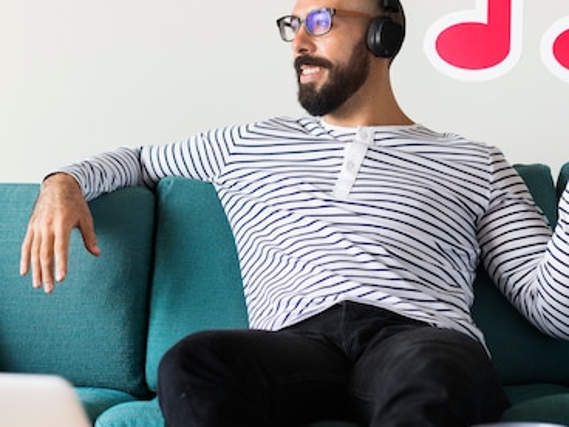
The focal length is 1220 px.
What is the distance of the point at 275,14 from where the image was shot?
10.0ft

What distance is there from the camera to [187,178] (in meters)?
2.45

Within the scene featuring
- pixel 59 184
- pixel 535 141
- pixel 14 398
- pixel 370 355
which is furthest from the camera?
pixel 535 141

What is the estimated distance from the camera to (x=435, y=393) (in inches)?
59.7

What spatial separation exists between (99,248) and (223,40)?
88cm

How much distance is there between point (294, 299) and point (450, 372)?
56 centimetres

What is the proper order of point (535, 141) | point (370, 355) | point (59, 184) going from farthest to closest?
point (535, 141), point (59, 184), point (370, 355)

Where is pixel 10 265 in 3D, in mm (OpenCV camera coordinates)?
(-533, 101, 2371)

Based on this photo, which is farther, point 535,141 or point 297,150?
point 535,141

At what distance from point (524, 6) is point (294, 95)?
0.62 m

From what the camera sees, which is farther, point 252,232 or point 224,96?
point 224,96

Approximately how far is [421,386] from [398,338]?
0.97 ft

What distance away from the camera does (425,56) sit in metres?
3.04

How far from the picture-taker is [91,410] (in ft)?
6.74

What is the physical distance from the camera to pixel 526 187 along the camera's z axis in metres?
2.31

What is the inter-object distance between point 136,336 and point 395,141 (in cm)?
62

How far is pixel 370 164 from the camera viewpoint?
2.25 metres

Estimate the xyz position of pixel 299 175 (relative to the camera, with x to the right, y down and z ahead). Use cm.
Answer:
(3, -7, 226)

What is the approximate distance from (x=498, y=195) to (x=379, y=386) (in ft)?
2.17

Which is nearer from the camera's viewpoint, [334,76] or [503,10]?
[334,76]

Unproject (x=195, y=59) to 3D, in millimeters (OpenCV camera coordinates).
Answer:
(-224, -388, 3067)

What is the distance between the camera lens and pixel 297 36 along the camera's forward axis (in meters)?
2.39

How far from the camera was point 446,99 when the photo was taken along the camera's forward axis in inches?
120
